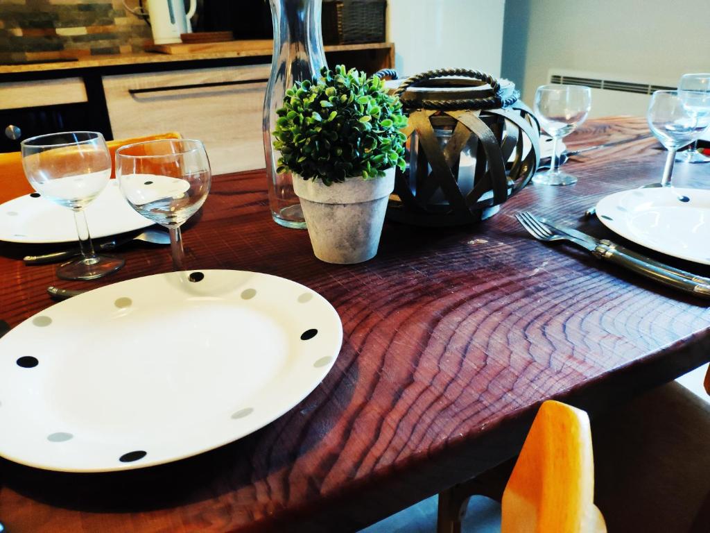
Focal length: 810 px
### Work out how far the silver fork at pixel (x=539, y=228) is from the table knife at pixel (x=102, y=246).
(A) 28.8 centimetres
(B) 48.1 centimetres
B

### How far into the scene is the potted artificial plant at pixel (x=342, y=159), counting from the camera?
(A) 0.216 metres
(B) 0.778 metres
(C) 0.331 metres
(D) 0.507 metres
B

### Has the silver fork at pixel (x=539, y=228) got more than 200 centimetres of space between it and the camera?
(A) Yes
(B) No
B

